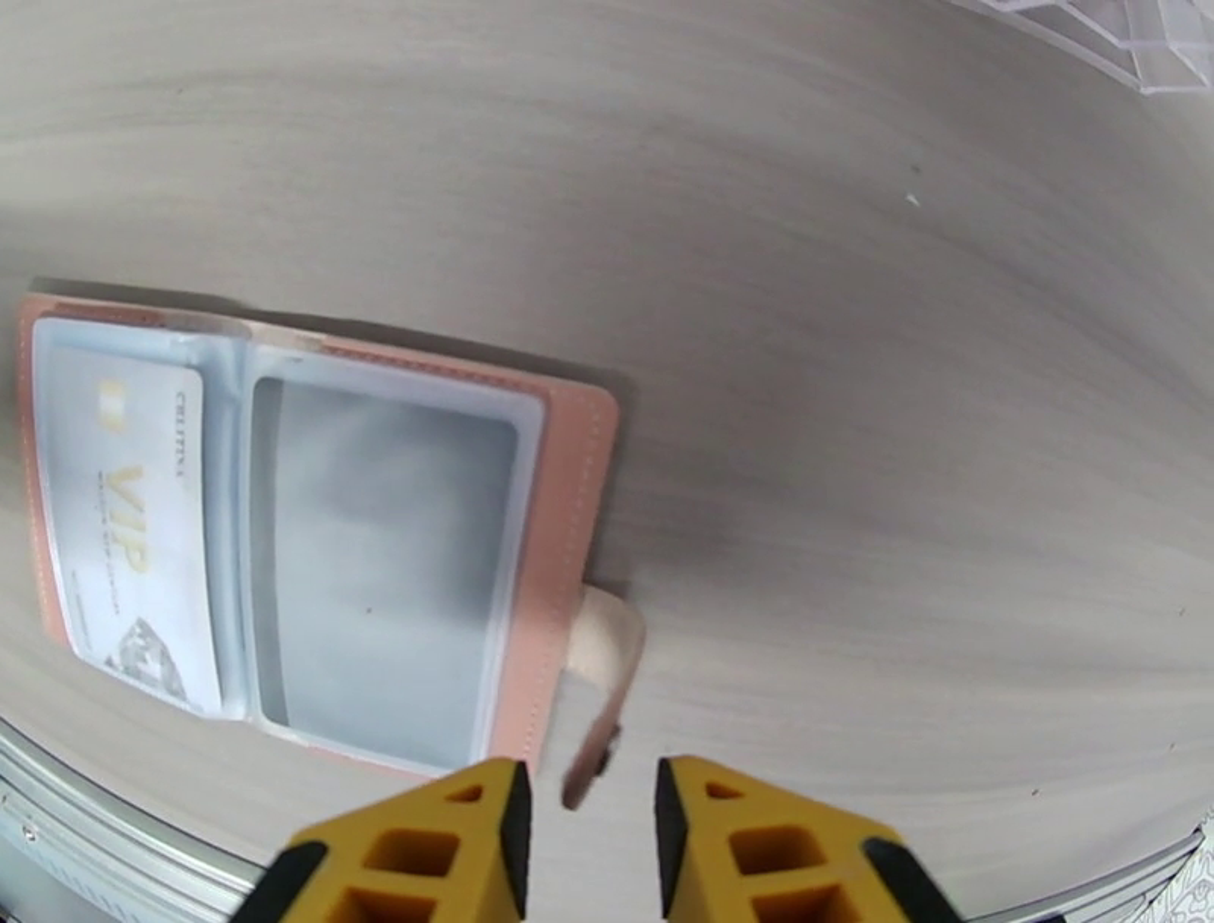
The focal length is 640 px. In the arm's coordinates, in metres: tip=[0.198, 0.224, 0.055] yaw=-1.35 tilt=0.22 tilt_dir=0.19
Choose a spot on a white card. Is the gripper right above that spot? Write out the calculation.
White card: at (120, 421)
Going straight down, the gripper lands at: (613, 642)
Gap right in the image ≈ -0.104 m
Gap up in the image ≈ 0.055 m
Image right, in the arm's axes = (cos(yaw), sin(yaw)) = (cos(-1.35), sin(-1.35)) = (0.219, -0.976)
Image up, in the arm's axes = (-sin(yaw), cos(yaw)) = (0.976, 0.219)
Move = gap right × image right + gap up × image up = -0.104 × (0.219, -0.976) + 0.055 × (0.976, 0.219) = (0.031, 0.114) m
New position = tip + move = (0.198, 0.224) + (0.031, 0.114) = (0.229, 0.338) m
Length of the move = √(0.031² + 0.114²) = 0.118 m
Lined up (within 0.02 m)? 0.118 ≥ 0.02, so no
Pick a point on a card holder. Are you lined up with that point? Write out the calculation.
Card holder: at (310, 536)
Going straight down, the gripper lands at: (613, 642)
Gap right in the image ≈ -0.059 m
Gap up in the image ≈ 0.029 m
Image right, in the arm's axes = (cos(yaw), sin(yaw)) = (cos(-1.35), sin(-1.35)) = (0.219, -0.976)
Image up, in the arm's axes = (-sin(yaw), cos(yaw)) = (0.976, 0.219)
Move = gap right × image right + gap up × image up = -0.059 × (0.219, -0.976) + 0.029 × (0.976, 0.219) = (0.015, 0.064) m
New position = tip + move = (0.198, 0.224) + (0.015, 0.064) = (0.213, 0.288) m
Length of the move = √(0.015² + 0.064²) = 0.066 m
Lined up (within 0.02 m)? 0.066 ≥ 0.02, so no
